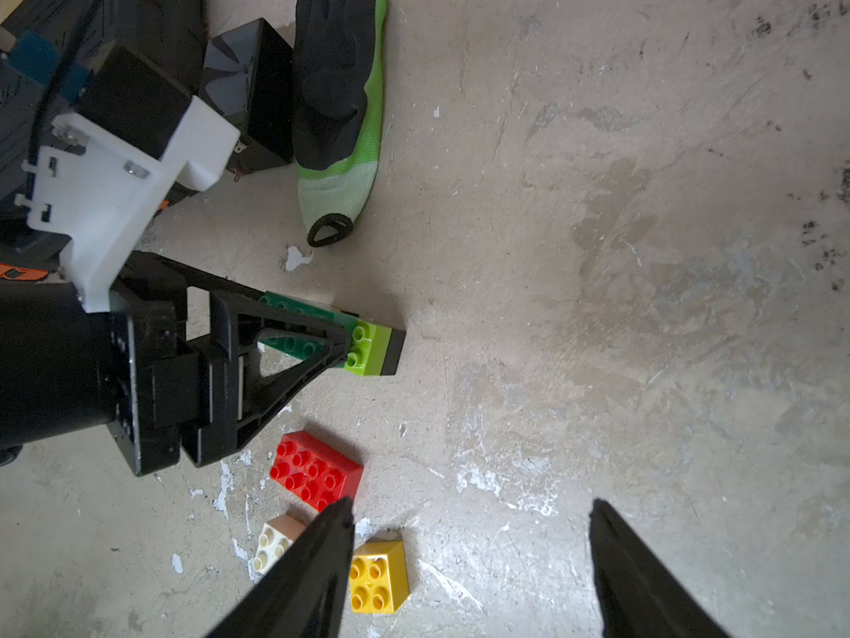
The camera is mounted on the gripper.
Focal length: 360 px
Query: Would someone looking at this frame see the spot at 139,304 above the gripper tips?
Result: yes
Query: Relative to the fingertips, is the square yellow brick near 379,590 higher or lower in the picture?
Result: lower
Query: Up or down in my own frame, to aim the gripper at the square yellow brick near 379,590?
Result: down
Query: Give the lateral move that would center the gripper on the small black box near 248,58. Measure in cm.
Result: 17.9 cm left
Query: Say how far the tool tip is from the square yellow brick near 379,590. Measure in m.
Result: 0.177 m
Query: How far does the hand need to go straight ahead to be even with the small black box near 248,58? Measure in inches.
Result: 11.3 in
